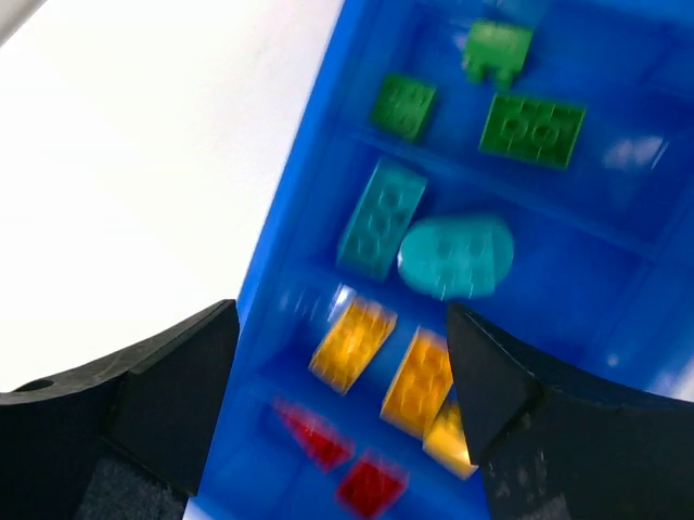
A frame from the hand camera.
teleop here, will the lego at (x=531, y=130) fit between the pads at 5 centimeters open? Return a boolean. Answer: true
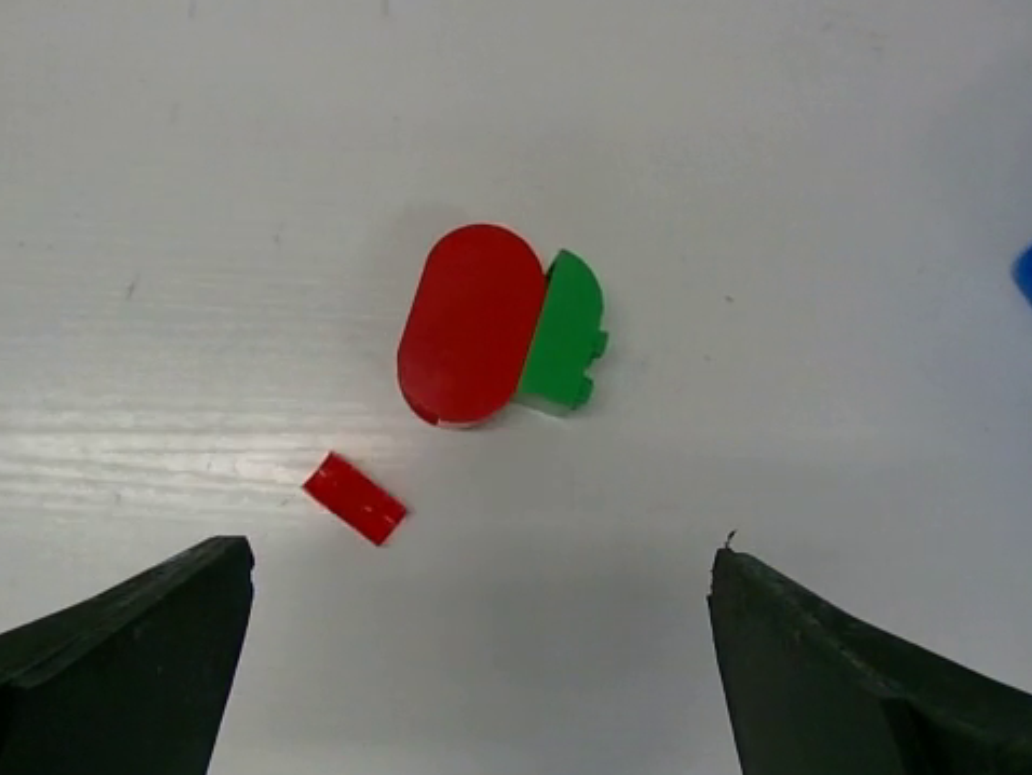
teleop here, will the green lego fit between the pads at 0.9 centimeters open? Return a boolean. Answer: false
